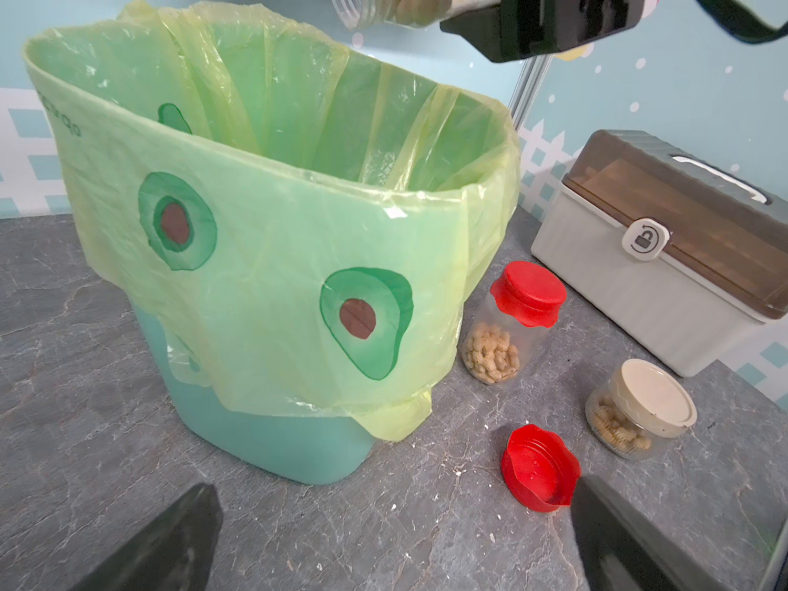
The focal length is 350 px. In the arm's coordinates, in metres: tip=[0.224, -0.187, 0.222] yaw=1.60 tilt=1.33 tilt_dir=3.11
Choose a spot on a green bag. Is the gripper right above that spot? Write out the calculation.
Green bag: pixel (264, 164)
Spot straight below the gripper: below the image
Error right in the image: about -0.053 m
Error up in the image: about 0.074 m
Image right, in the arm's axes = (cos(yaw), sin(yaw)) = (cos(1.60), sin(1.60)) = (-0.029, 1.000)
Image up, in the arm's axes = (-sin(yaw), cos(yaw)) = (-1.000, -0.029)
Move = error right * image right + error up * image up = -0.053 * (-0.029, 1.000) + 0.074 * (-1.000, -0.029) = (-0.072, -0.055) m
Goal = tip + move = (0.224, -0.187) + (-0.072, -0.055) = (0.152, -0.242) m
Distance to move = sqrt((-0.072)^2 + (-0.055)^2) = 0.091 m
Lined up (within 0.02 m)? 0.091 >= 0.02, so no
